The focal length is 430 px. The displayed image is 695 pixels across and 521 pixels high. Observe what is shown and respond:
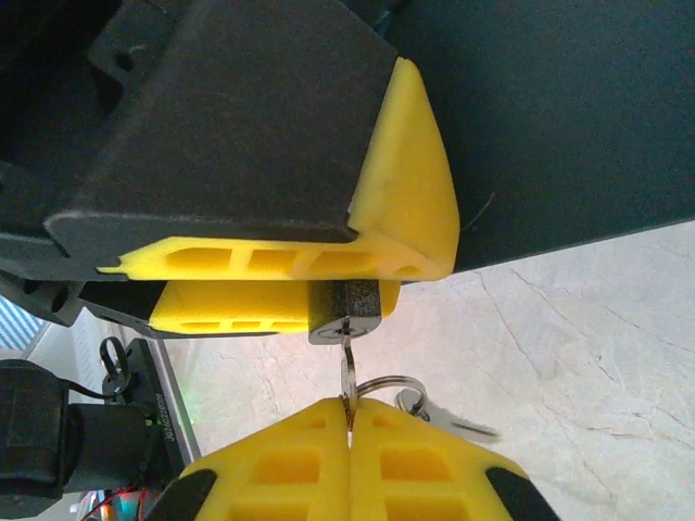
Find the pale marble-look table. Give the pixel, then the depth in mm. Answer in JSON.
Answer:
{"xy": [586, 347], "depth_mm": 189}

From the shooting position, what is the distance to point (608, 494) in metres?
0.169

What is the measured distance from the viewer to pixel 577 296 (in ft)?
0.647

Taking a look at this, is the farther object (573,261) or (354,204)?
(573,261)

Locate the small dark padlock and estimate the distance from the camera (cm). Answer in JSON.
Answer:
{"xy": [345, 310], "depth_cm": 8.6}

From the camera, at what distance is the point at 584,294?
0.642ft

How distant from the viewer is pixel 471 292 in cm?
23.0

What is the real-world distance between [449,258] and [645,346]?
0.144m

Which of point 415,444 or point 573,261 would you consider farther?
point 573,261

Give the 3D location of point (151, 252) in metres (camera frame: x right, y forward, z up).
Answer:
(-0.028, 0.062, 0.001)

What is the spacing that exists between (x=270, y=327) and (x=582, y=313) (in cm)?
15.2

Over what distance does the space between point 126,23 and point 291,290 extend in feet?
0.214

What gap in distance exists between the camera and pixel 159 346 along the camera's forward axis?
39.3 cm

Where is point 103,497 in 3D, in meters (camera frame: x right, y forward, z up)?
(-0.208, 0.368, -0.205)

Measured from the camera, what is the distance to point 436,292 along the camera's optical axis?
0.243m

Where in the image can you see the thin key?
(348,375)

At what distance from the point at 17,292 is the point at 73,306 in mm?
19

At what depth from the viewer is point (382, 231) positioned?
6.6 cm

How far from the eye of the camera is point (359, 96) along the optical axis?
0.224 ft

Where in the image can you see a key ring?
[390,382]

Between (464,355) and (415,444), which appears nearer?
(415,444)
